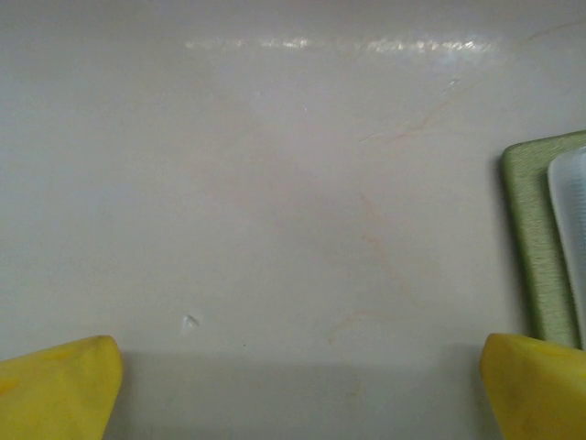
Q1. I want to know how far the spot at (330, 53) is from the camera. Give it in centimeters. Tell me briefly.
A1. Depth: 10.3 cm.

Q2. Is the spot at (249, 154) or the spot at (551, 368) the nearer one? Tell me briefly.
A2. The spot at (551, 368) is in front.

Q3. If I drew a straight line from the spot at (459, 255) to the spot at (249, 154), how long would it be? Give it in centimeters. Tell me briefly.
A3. Estimated: 6.5 cm.

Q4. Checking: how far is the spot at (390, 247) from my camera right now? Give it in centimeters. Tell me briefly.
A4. About 10.1 cm from the camera.

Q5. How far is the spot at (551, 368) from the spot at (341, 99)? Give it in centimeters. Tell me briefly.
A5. Roughly 8.0 cm in a straight line.

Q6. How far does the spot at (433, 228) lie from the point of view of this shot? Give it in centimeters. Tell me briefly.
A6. Estimated at 10.0 cm.

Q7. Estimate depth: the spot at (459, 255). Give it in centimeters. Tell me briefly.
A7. Looks like 10.0 cm.

